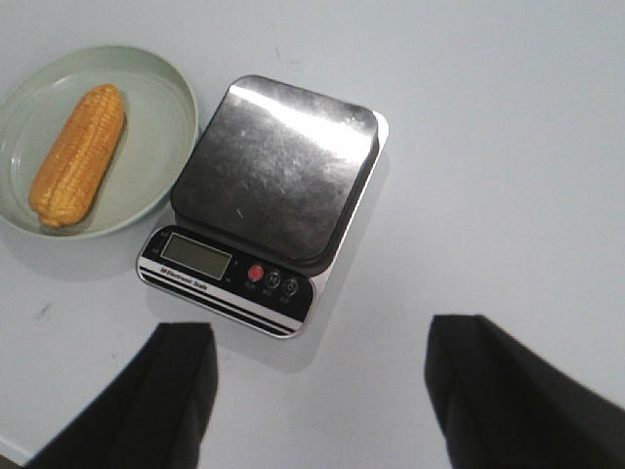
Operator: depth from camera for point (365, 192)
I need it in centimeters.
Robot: 40.9 centimeters.
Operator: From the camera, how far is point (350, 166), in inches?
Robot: 14.8 inches.
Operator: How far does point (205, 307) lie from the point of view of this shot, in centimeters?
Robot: 36.1 centimeters.
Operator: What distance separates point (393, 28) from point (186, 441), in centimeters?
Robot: 46.3 centimeters.
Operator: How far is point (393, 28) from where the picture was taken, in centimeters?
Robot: 47.4 centimeters.
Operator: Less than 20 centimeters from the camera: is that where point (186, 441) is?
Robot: Yes.
